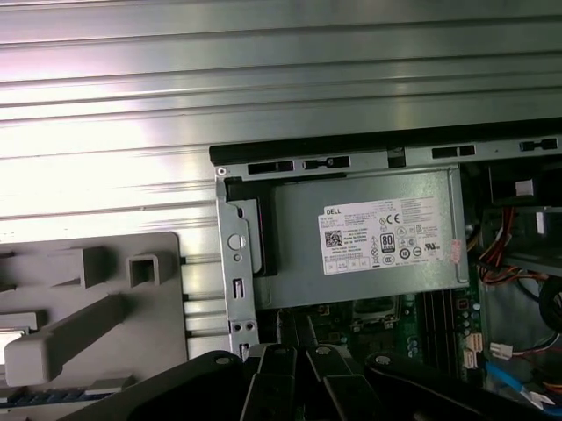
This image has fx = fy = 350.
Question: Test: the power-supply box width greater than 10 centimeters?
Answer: no

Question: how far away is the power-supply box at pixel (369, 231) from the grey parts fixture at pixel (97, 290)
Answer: Looks like 29.2 centimeters.

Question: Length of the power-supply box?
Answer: Around 12.3 centimeters long.

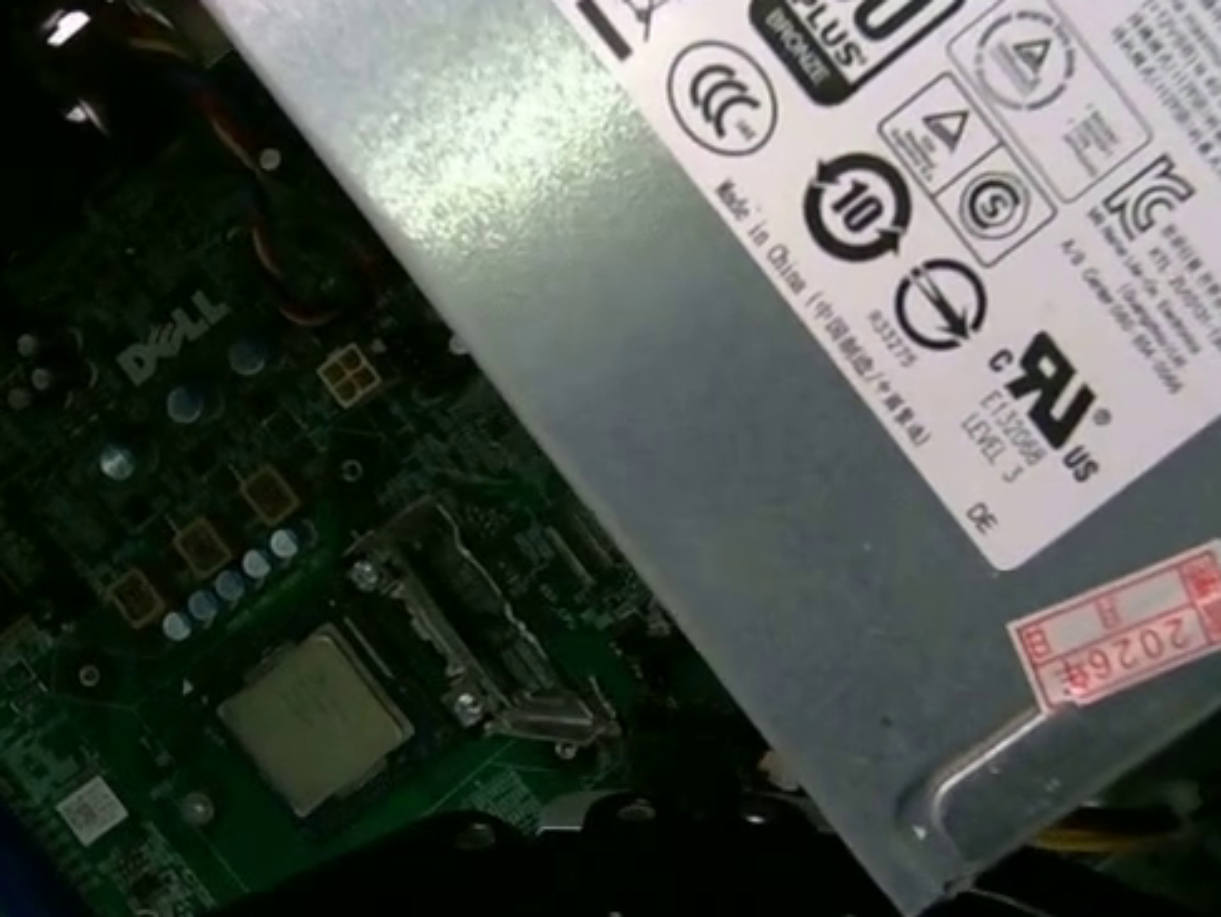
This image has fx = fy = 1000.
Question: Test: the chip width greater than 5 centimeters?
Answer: no

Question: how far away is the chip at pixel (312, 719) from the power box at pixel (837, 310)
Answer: Looks like 18.0 centimeters.

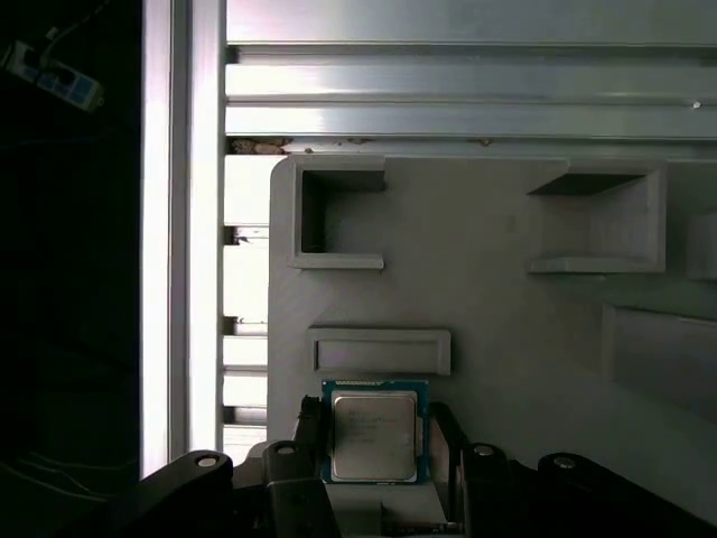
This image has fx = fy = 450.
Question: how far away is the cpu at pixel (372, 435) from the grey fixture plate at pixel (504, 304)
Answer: Looks like 7.8 centimeters.

